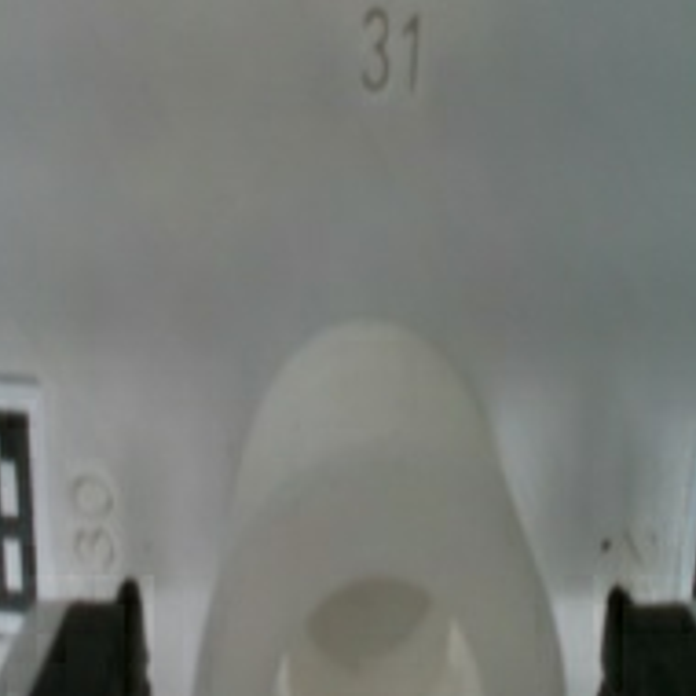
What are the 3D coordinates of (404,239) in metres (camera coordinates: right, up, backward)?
(0.008, 0.009, -0.082)

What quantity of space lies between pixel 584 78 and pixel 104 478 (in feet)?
0.249

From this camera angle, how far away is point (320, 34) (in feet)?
0.249

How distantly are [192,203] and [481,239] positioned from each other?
0.133ft

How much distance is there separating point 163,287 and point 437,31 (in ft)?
0.140

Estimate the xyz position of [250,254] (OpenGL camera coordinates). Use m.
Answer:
(-0.014, 0.007, -0.081)

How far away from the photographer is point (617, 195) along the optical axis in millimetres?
83

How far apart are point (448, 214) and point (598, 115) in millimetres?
22

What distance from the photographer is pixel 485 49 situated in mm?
78

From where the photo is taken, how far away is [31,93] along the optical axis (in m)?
0.075

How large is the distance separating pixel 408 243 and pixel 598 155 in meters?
0.027

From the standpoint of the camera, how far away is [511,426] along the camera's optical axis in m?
0.089

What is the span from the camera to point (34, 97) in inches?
2.95

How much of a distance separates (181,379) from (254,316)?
0.040ft

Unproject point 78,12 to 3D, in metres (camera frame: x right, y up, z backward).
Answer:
(-0.034, 0.024, -0.073)

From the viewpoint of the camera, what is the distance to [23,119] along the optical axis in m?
0.075

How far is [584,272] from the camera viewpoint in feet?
0.278

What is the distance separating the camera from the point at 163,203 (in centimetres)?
7.9
